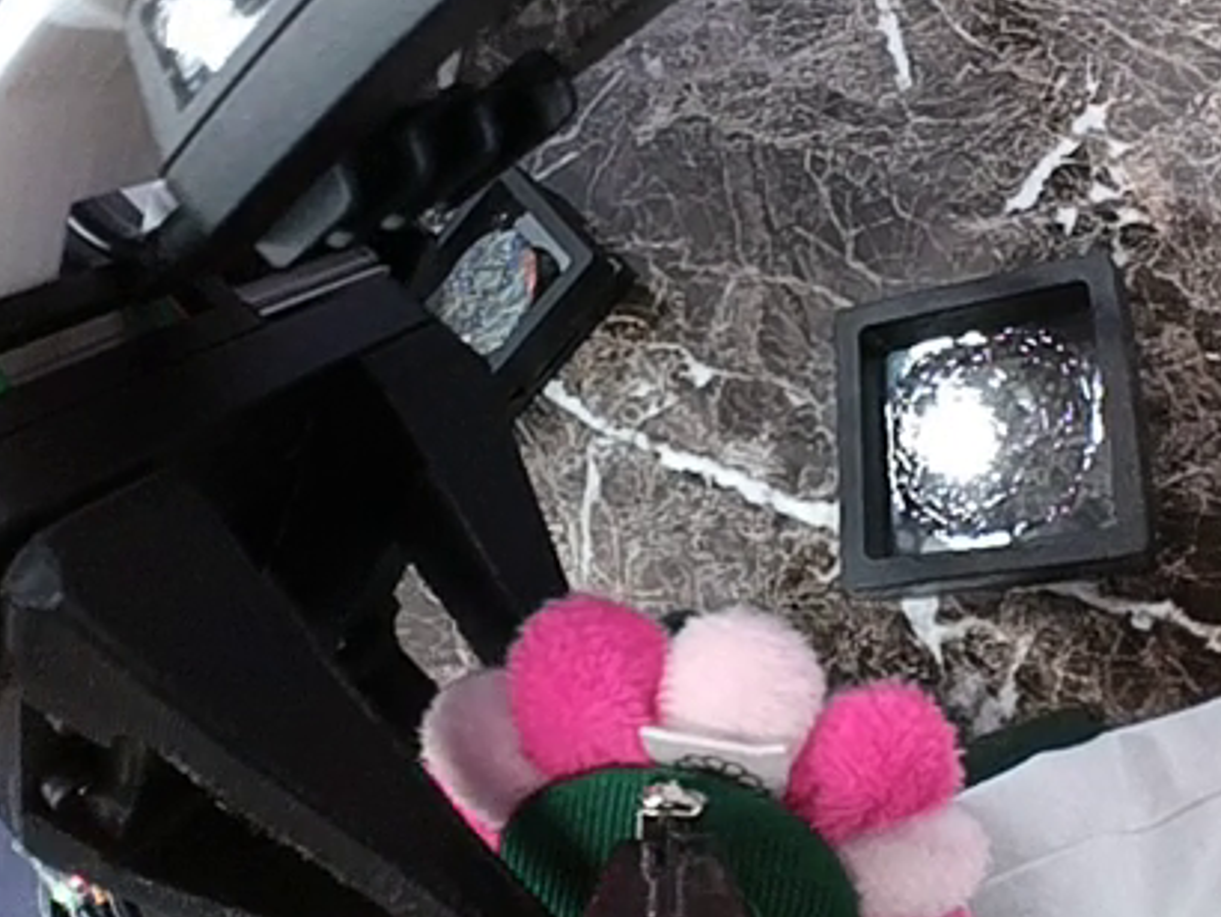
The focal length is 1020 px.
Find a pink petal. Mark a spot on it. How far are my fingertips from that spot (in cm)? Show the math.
Where the fingertips would meet: pixel (668, 876), depth: about 9.4 cm
Pink petal: pixel (588, 656), depth: about 9.6 cm
Forward = object depth - fingertip depth = 9.6 - 9.4 = 0.2 cm
Right of the fingertips: about -0.8 cm
Down from the fingertips: about -2.3 cm
Total distance = sqrt(forward^2 + right^2 + down^2) = sqrt(0.2^2 + (-0.8)^2 + (-2.3)^2) = 2.4 cm
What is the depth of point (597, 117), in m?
0.35
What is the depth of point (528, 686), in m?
0.10
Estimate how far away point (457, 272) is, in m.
0.34
